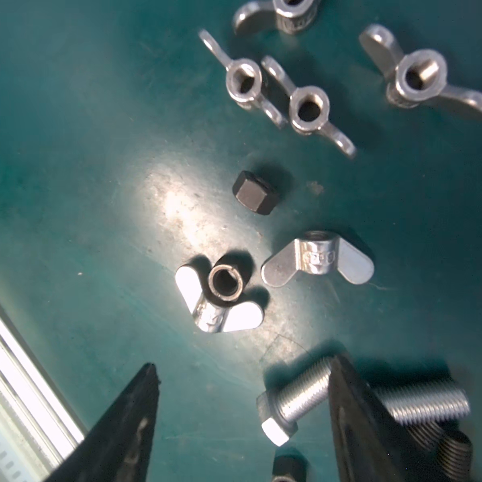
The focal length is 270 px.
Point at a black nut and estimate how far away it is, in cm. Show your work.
Location: (255, 192)
Endpoints: (236, 180), (273, 208)
Apparent size = sqrt((273 - 236)^2 + (208 - 180)^2) = 46 px
Physical size ≈ 2.2 cm
Distance from the camera = focal length * physical size / apparent size = 270 * 2.2 / 46 = 12.9 cm
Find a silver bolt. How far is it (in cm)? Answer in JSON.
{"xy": [299, 393], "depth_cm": 14.6}
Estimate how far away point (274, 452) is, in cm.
17.4
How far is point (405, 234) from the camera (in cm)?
13.0
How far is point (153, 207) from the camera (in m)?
0.166
